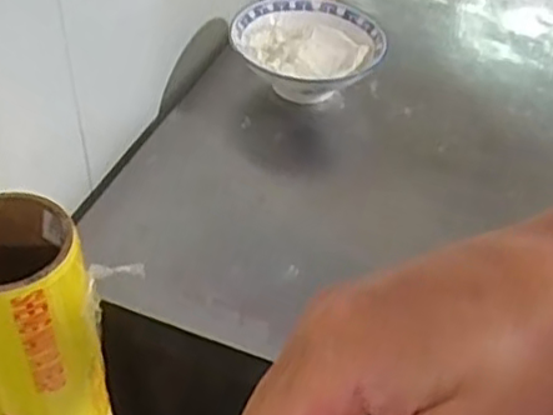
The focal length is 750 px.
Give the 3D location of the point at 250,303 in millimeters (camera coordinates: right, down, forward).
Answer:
(-26, 95, 740)

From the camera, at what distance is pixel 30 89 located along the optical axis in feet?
2.546

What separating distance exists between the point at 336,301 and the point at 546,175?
755 millimetres

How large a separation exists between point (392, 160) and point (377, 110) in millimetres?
80

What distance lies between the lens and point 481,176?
2.930ft

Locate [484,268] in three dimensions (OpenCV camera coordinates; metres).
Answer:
(0.062, 0.018, 0.222)

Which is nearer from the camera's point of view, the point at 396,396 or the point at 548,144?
the point at 396,396

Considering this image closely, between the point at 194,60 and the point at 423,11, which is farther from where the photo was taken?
the point at 423,11

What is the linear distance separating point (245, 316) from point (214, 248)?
0.325 ft

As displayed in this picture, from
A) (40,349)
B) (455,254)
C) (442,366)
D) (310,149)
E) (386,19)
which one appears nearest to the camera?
(442,366)

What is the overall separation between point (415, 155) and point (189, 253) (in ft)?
1.057

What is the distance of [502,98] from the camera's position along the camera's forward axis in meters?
1.003

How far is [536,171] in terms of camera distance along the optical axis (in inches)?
35.95

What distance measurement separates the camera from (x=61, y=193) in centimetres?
84.6

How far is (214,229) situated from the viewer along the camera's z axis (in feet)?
2.729

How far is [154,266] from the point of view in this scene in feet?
2.431

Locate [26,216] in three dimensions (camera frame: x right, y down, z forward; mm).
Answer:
(-163, 6, 495)

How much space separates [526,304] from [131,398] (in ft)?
2.988

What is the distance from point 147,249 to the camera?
0.765m

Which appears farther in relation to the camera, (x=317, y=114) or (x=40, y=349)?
(x=317, y=114)

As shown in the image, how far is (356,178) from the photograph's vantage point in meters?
0.921

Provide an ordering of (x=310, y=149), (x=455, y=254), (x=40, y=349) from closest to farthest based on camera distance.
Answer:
1. (x=455, y=254)
2. (x=40, y=349)
3. (x=310, y=149)

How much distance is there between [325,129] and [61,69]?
0.344 metres
